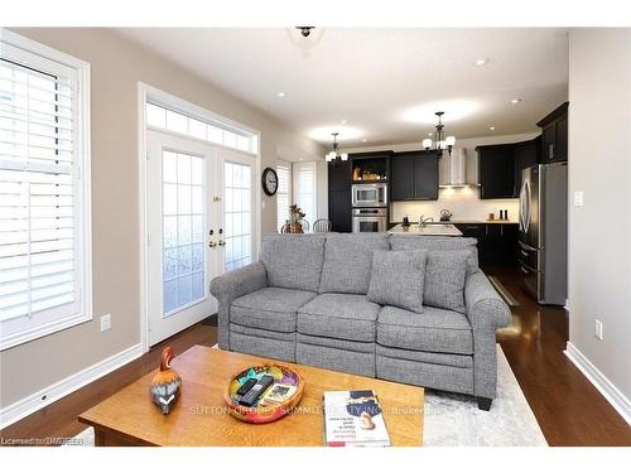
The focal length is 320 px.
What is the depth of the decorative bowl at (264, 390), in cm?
129.1
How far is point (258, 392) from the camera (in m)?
1.324
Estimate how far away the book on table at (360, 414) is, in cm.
118.3
